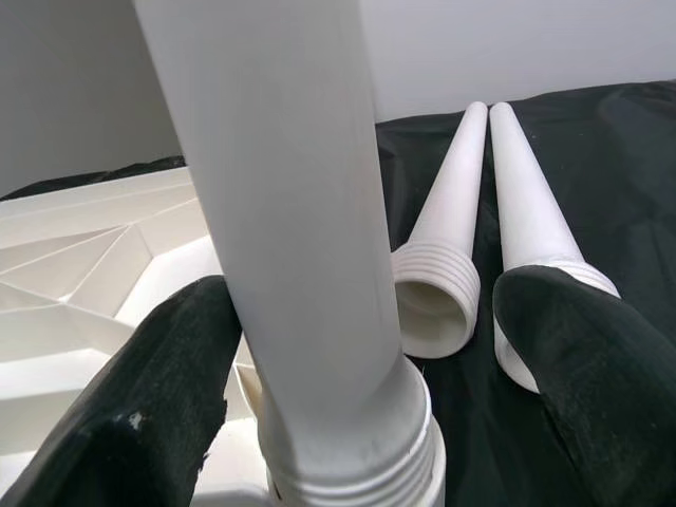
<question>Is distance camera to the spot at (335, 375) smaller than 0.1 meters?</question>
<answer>Yes.</answer>
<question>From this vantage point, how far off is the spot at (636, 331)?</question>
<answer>0.066 meters.</answer>
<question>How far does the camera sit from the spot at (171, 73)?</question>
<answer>0.063 meters.</answer>
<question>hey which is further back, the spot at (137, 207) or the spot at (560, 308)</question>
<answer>The spot at (137, 207).</answer>
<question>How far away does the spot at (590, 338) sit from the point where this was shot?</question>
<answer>0.069 meters.</answer>
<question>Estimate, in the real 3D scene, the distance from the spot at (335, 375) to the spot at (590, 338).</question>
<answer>0.045 meters.</answer>
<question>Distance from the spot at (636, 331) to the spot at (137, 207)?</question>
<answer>0.314 meters.</answer>
